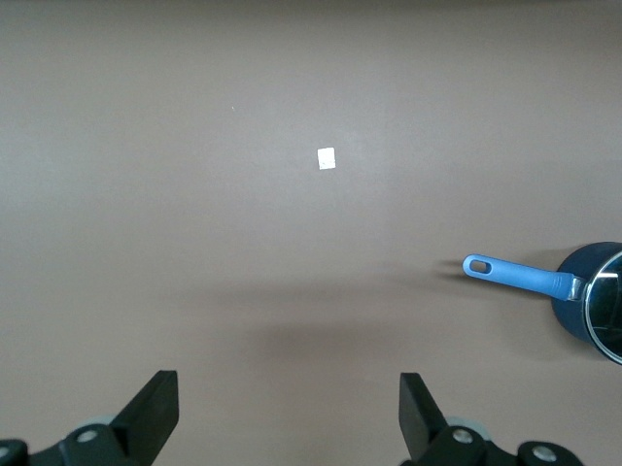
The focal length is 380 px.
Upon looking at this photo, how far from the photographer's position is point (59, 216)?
1.936 feet

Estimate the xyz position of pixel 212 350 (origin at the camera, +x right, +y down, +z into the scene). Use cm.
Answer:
(-16.3, 18.2, 60.0)

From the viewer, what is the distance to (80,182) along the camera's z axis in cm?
58.5

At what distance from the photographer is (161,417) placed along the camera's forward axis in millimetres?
136

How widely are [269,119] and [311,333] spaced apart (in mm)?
336

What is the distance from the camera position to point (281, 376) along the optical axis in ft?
1.969

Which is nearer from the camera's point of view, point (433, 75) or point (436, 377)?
point (433, 75)

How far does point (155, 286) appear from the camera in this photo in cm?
59.5

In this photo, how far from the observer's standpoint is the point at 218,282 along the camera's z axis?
0.591m

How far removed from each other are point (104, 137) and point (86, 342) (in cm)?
32.9

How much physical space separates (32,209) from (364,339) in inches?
22.19

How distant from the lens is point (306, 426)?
60.5 centimetres

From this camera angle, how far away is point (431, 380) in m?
0.593

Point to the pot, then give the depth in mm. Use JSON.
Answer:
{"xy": [595, 296], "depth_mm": 497}

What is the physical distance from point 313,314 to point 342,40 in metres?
0.416

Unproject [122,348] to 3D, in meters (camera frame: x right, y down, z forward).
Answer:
(-0.309, 0.179, 0.605)

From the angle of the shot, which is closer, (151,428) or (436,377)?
(151,428)
